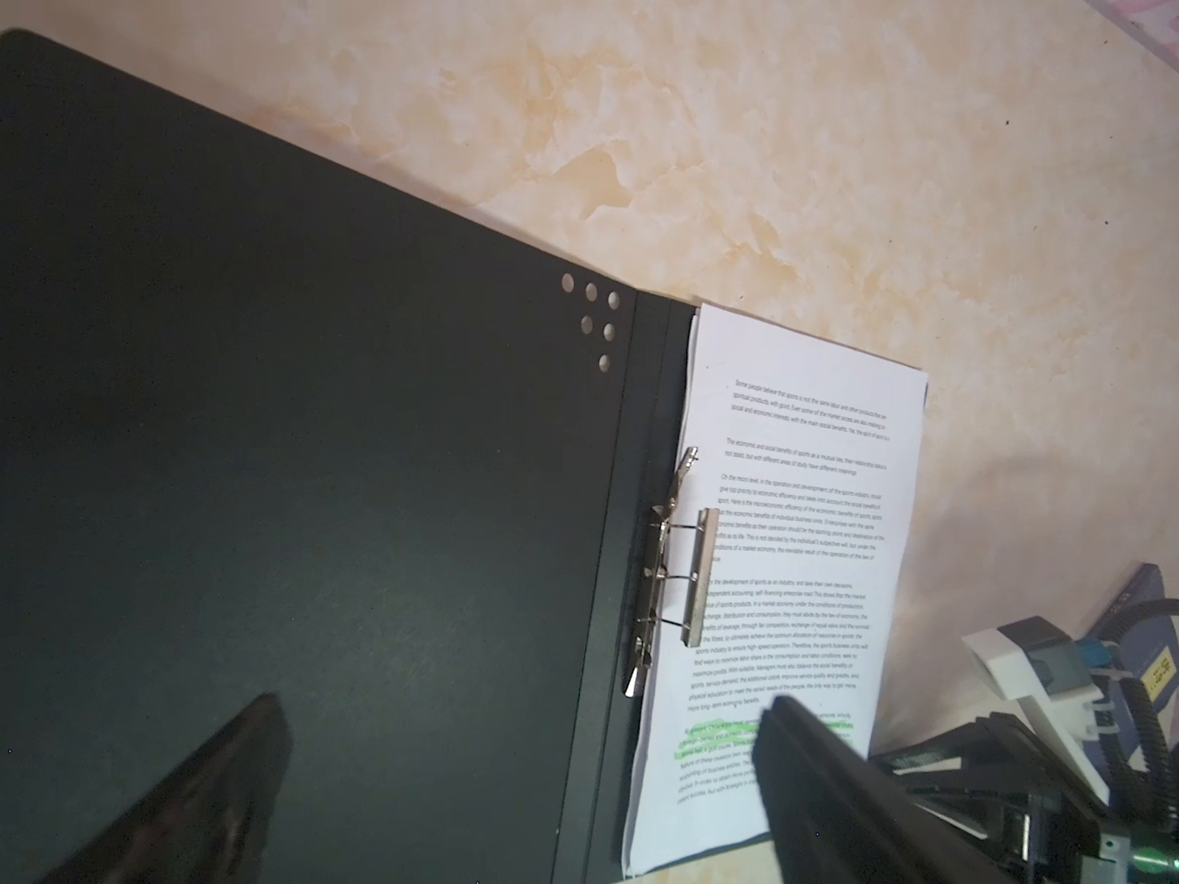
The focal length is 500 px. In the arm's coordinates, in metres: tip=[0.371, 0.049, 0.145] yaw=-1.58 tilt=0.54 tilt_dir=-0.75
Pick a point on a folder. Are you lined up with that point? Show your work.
Folder: at (320, 421)
Going straight down, the gripper lands at: (401, 542)
Gap right in the image ~ -0.031 m
Gap up in the image ~ 0.051 m
Image right, in the arm's axes = (cos(yaw), sin(yaw)) = (cos(-1.58), sin(-1.58)) = (-0.009, -1.000)
Image up, in the arm's axes = (-sin(yaw), cos(yaw)) = (1.000, -0.009)
Move = gap right * image right + gap up * image up = -0.031 * (-0.009, -1.000) + 0.051 * (1.000, -0.009) = (0.051, 0.031) m
New position = tip + move = (0.371, 0.049) + (0.051, 0.031) = (0.422, 0.080) m
Length of the move = sqrt(0.051**2 + 0.031**2) = 0.060 m
Lined up (within 0.02 m)? 0.060 >= 0.02, so no
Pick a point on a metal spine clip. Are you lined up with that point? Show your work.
Metal spine clip: at (659, 529)
Going straight down, the gripper lands at: (401, 542)
Gap right in the image ~ 0.139 m
Gap up in the image ~ -0.007 m (as if seen from straight overhead; perspective puts the point's pixel above the landing spot)
Image right, in the arm's axes = (cos(yaw), sin(yaw)) = (cos(-1.58), sin(-1.58)) = (-0.009, -1.000)
Image up, in the arm's axes = (-sin(yaw), cos(yaw)) = (1.000, -0.009)
Move = gap right * image right + gap up * image up = 0.139 * (-0.009, -1.000) + (-0.007) * (1.000, -0.009) = (-0.008, -0.139) m
New position = tip + move = (0.371, 0.049) + (-0.008, -0.139) = (0.363, -0.090) m
Length of the move = sqrt((-0.008)**2 + (-0.139)**2) = 0.139 m
Lined up (within 0.02 m)? 0.139 >= 0.02, so no
